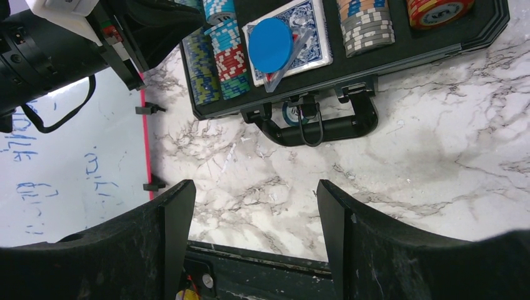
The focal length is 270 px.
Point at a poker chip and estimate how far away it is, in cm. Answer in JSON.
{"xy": [431, 12], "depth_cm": 19.2}
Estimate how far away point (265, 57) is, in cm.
26.3
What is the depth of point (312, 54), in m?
0.251
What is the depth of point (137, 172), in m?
0.525
